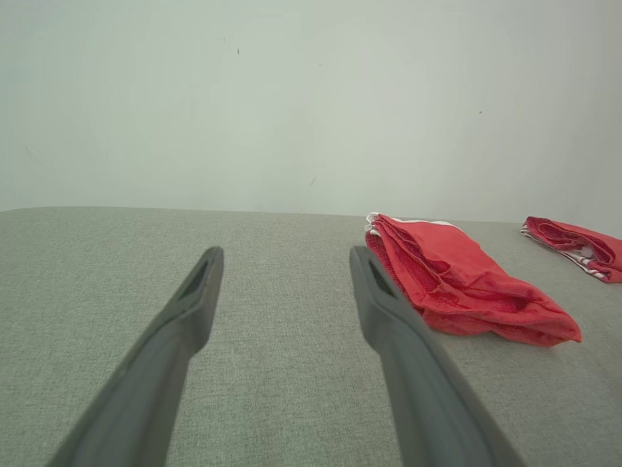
Looking through the camera, the spot at pixel (510,34) is about 635 millimeters away.
The Euclidean distance from the spot at pixel (312,311) to the spot at pixel (229,322) measures 73 millimeters.
From the spot at pixel (48,210) to the spot at pixel (510,34) it is 879 millimeters.
Judging by eye, the spot at pixel (48,210) is 404 millimeters from the camera.
The distance between the lens and the spot at pixel (0,360) is 188 millimeters.
The spot at pixel (229,322) has a depth from the camera of 252 millimeters.
